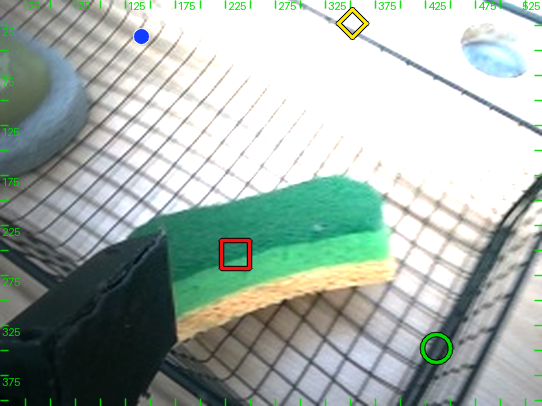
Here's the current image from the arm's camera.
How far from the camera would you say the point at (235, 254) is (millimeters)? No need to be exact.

The distance from the camera to the point at (235, 254) is 167 millimeters.

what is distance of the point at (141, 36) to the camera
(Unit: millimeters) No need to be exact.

From the look of it, the point at (141, 36) is 306 millimeters from the camera.

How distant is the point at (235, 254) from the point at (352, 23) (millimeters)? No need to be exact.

The real-world distance between the point at (352, 23) and the point at (235, 254) is approximately 196 millimeters.

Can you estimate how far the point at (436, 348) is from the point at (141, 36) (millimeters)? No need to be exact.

The real-world distance between the point at (141, 36) and the point at (436, 348) is approximately 248 millimeters.

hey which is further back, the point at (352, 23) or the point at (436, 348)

Depth comparison of the point at (352, 23) and the point at (436, 348): the farther is the point at (352, 23).

